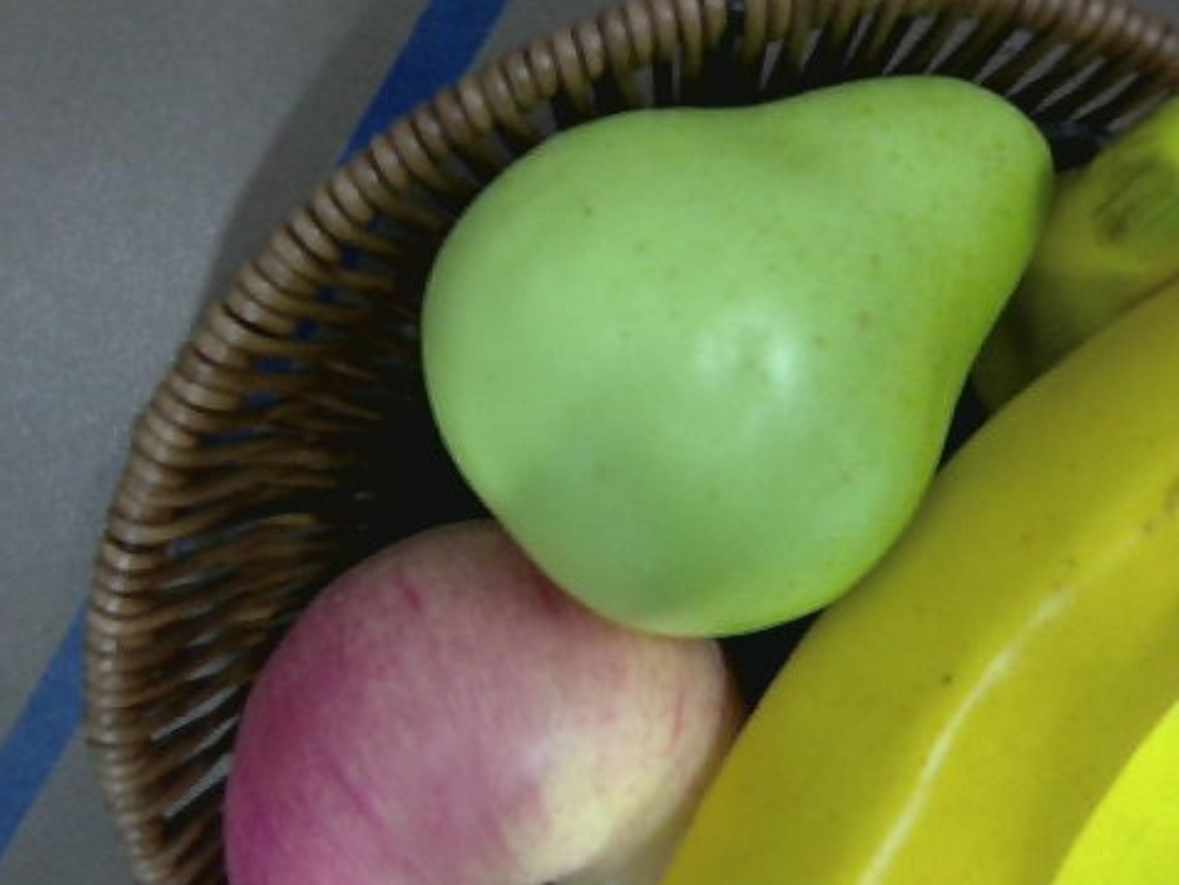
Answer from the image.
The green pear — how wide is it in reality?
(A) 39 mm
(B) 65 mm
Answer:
(B)
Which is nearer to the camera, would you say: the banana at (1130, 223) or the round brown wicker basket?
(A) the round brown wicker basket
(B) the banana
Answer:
(B)
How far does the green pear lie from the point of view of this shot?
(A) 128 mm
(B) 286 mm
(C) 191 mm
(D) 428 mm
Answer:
(A)
